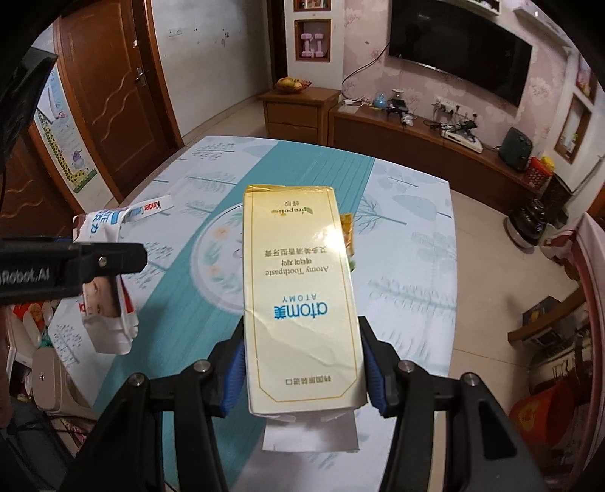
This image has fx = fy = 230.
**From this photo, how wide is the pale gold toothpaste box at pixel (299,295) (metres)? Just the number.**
0.05

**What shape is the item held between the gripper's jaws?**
A rectangular box

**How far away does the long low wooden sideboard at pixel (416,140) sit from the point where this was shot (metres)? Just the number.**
1.23

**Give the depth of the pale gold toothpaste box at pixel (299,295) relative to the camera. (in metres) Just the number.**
0.10

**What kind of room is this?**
A living room

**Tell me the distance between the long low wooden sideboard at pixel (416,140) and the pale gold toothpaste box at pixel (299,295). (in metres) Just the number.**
1.56

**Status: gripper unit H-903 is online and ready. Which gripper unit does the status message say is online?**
H-903

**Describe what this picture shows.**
A black gripper holds a pale yellow Atomy toothpaste box above a table with a teal and white leaf-patterned cover, with a wall-mounted TV, wooden furniture and brown doors in the background.

